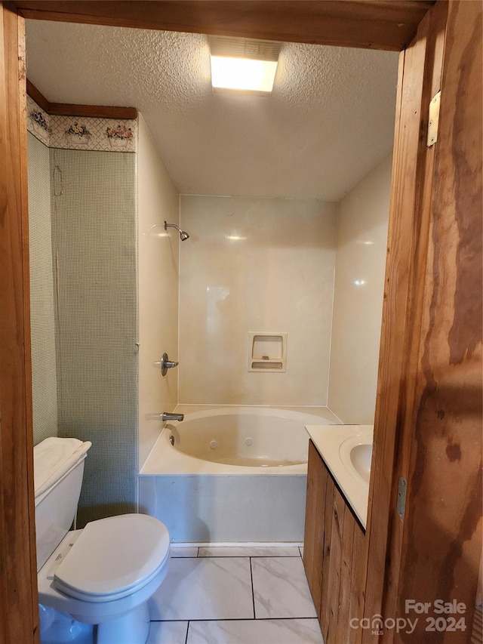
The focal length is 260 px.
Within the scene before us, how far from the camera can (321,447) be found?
45.8 inches

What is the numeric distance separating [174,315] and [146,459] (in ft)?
3.76

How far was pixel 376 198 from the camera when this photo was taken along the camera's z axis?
1691mm

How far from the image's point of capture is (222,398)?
2.49 meters

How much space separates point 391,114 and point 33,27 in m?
1.46

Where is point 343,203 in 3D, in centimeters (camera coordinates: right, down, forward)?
(89, -103, 225)

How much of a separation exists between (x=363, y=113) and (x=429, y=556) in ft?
5.37

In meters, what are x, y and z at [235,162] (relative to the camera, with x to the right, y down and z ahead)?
(-0.04, -1.07, 1.73)

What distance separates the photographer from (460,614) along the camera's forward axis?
0.48 metres

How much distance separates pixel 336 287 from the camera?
2373 millimetres

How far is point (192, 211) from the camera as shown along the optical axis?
234 cm

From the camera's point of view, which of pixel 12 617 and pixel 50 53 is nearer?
pixel 12 617

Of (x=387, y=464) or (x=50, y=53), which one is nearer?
(x=387, y=464)

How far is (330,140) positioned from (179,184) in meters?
1.22

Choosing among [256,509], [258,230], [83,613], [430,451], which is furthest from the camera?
[258,230]

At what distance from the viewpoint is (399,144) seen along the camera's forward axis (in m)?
0.54

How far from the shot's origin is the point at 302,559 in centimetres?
151

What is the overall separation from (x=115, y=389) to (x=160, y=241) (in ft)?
3.25

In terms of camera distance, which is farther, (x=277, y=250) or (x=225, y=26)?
(x=277, y=250)

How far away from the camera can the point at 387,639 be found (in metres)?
0.56

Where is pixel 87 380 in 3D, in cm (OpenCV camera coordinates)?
(-84, 32, 141)

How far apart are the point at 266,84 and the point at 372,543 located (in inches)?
62.3

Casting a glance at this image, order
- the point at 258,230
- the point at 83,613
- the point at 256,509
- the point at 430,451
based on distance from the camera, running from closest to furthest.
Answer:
the point at 430,451
the point at 83,613
the point at 256,509
the point at 258,230
